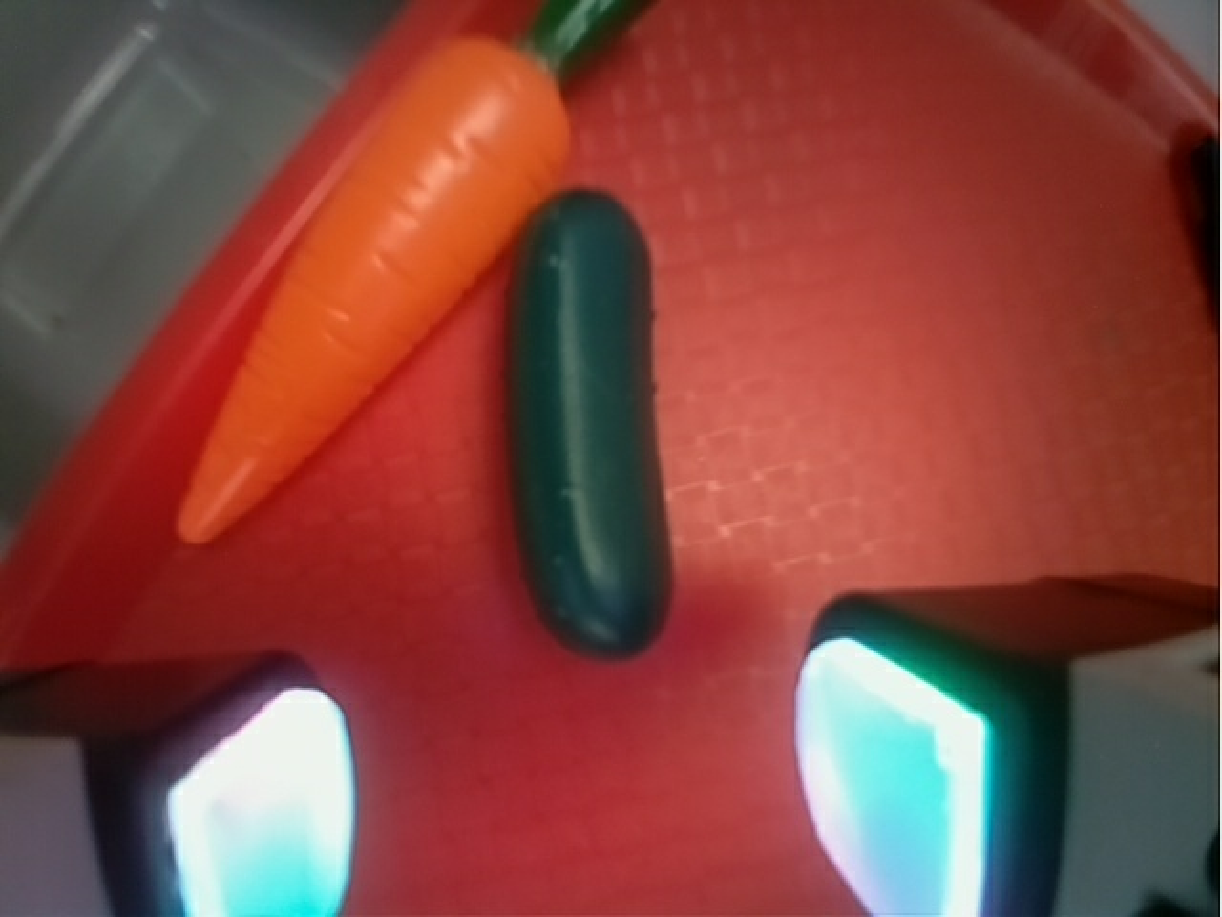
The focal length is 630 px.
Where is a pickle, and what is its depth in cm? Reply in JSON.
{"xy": [587, 426], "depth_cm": 9.2}
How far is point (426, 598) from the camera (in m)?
0.108
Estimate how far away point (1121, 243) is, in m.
0.120
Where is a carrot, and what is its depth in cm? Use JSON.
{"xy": [377, 281], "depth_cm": 9.6}
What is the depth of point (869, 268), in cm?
11.8
